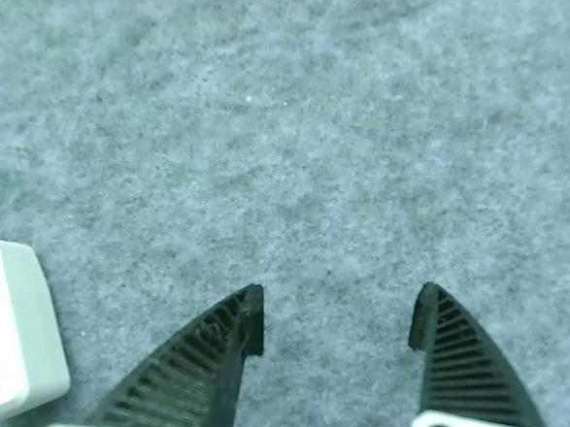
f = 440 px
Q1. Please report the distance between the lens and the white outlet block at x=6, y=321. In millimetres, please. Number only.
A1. 122

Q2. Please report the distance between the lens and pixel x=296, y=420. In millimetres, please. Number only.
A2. 130

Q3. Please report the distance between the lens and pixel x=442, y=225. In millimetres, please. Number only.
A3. 133

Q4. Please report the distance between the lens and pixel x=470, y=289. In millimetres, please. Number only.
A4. 130

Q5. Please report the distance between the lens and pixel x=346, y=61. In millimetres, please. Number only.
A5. 143

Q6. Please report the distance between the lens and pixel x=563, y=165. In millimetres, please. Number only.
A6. 131

